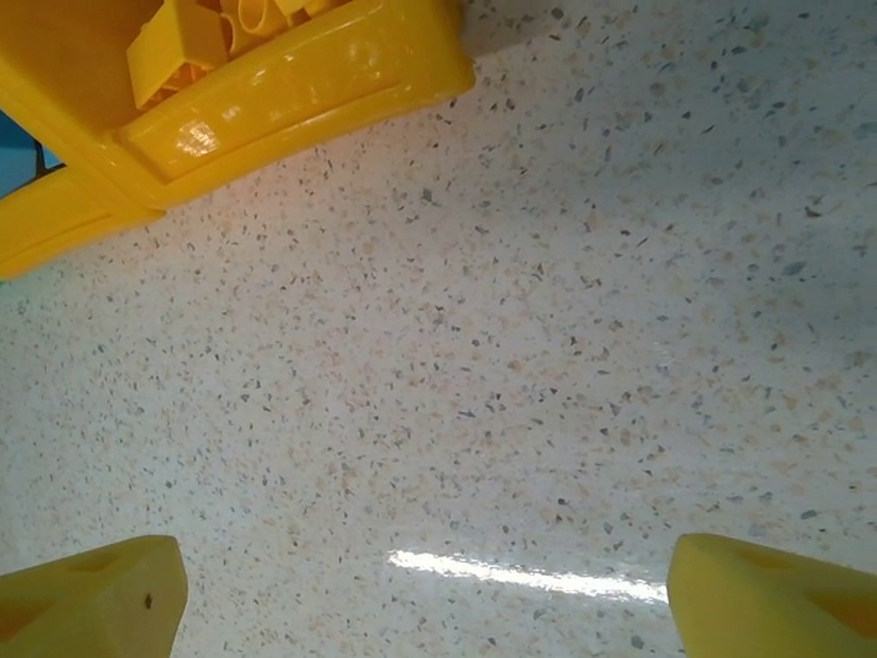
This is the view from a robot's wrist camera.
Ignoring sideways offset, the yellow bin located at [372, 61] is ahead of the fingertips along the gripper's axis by 0.083 m.
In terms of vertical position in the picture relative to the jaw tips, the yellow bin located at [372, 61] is further up.
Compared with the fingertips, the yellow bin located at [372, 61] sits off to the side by 0.013 m to the left.
